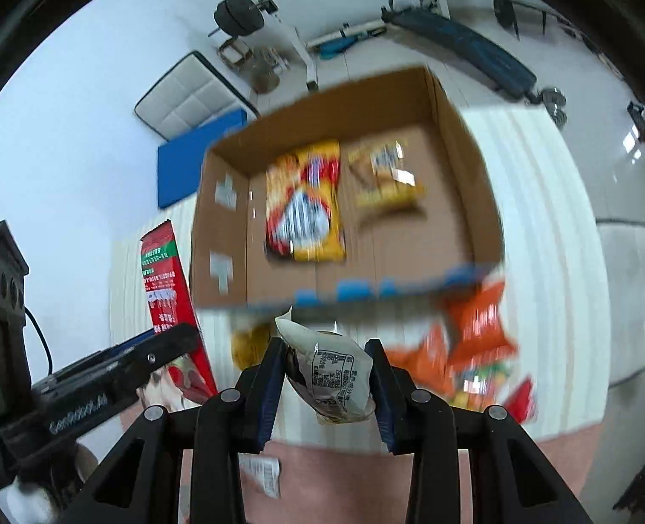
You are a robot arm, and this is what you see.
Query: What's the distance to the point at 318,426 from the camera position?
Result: ~13.0 inches
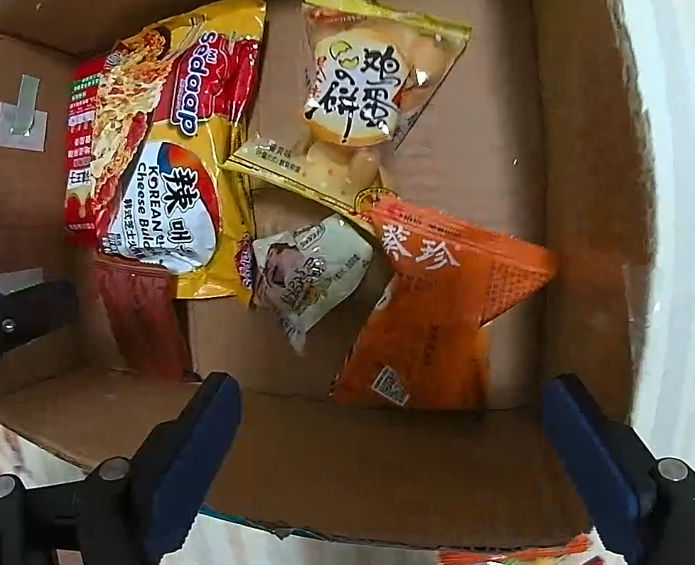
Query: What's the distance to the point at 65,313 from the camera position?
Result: ~5.5 inches
